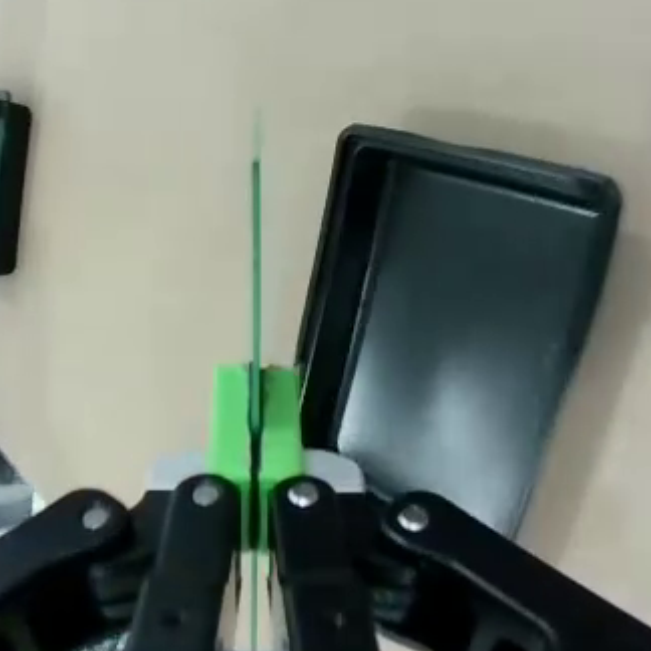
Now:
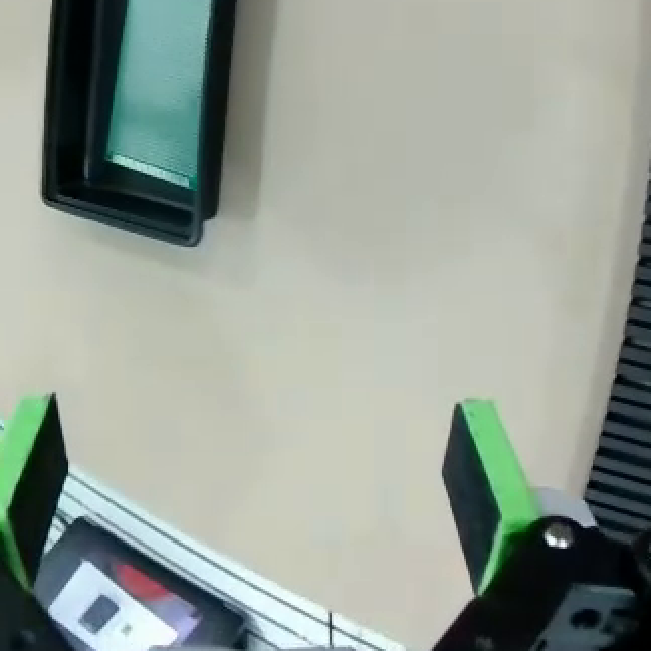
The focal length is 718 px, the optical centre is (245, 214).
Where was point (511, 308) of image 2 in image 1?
out of view
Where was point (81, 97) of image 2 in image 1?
[337, 363]
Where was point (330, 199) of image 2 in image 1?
[646, 588]
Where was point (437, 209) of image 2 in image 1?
out of view
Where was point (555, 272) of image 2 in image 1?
out of view
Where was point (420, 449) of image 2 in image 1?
out of view
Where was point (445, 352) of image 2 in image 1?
out of view
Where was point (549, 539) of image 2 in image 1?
on the gripper
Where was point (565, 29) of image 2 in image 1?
out of view
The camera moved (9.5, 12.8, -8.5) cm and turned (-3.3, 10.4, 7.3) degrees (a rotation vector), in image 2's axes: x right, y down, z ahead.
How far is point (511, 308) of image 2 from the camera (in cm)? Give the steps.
In image 1: out of view, so can't triangulate
Depth ≈ 30.2 cm
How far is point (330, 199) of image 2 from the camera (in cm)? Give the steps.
In image 1: (646, 588)
Lens distortion: too large to triangulate
Depth ≈ 35.6 cm
